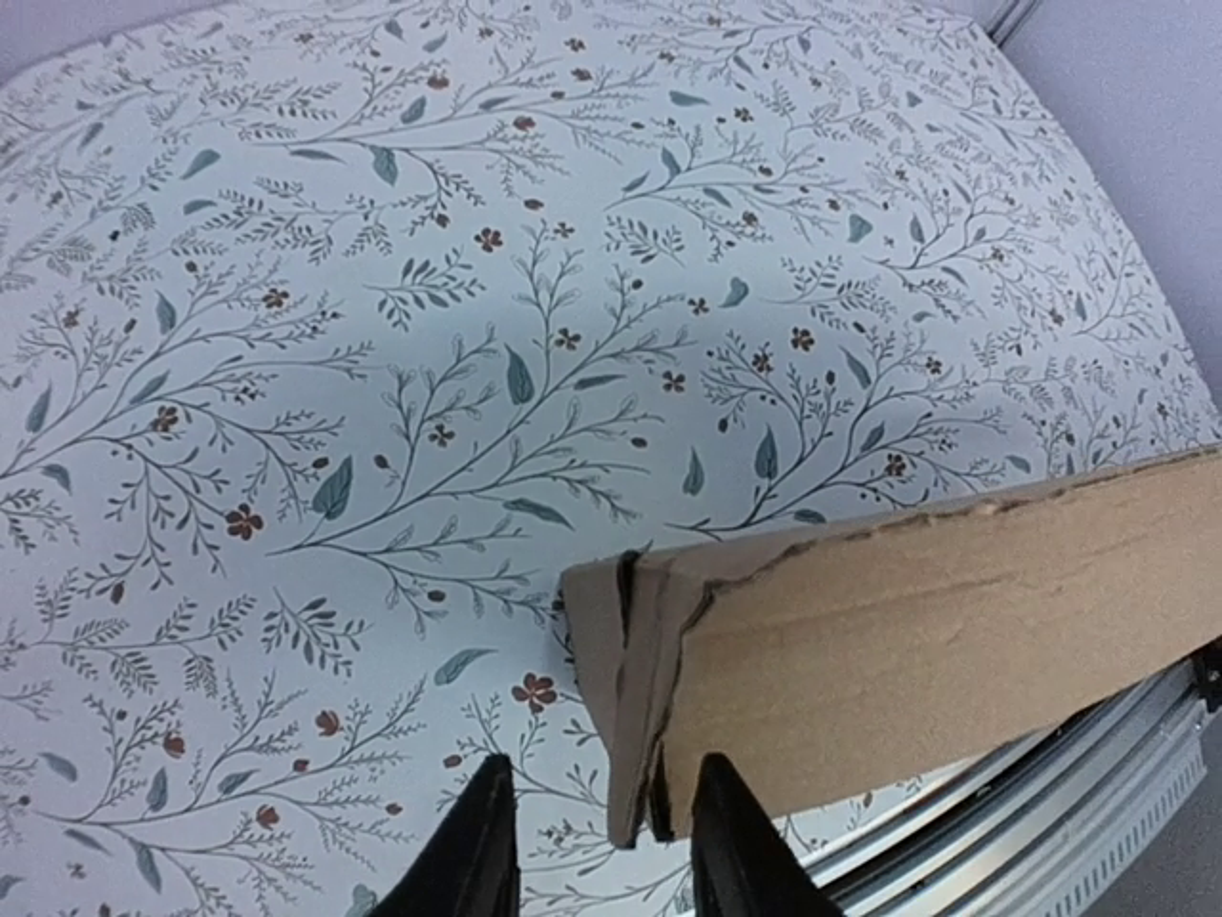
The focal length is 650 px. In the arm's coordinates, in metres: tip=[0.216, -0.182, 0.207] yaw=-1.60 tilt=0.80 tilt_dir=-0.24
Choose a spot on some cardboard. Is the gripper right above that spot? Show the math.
Cardboard: at (850, 658)
Going straight down, the gripper lands at: (511, 712)
Offset right in the picture ≈ 0.051 m
Offset up in the picture ≈ 0.020 m
Picture right, in the arm's axes = (cos(yaw), sin(yaw)) = (cos(-1.60), sin(-1.60)) = (-0.029, -1.000)
Picture up, in the arm's axes = (-sin(yaw), cos(yaw)) = (1.000, -0.029)
Move = offset right × picture right + offset up × picture up = 0.051 × (-0.029, -1.000) + 0.020 × (1.000, -0.029) = (0.019, -0.052) m
New position = tip + move = (0.216, -0.182) + (0.019, -0.052) = (0.235, -0.234) m
Length of the move = √(0.019² + (-0.052)²) = 0.055 m
Lined up (within 0.02 m)? 0.055 ≥ 0.02, so no
